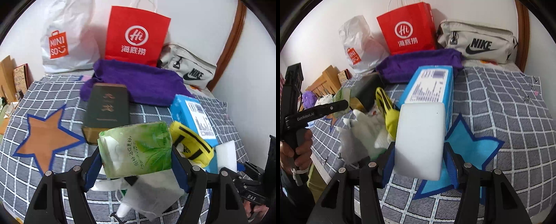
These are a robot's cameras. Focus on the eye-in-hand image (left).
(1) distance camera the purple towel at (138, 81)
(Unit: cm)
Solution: 36.1 centimetres
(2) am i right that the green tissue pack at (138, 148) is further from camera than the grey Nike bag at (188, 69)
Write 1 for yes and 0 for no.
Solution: 0
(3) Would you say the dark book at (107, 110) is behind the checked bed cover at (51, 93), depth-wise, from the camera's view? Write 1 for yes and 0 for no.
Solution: 0
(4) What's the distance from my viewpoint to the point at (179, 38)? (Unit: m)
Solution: 0.407 metres
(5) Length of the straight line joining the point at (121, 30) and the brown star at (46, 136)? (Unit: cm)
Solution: 40.5 centimetres
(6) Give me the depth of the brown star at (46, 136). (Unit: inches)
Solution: 6.5 inches
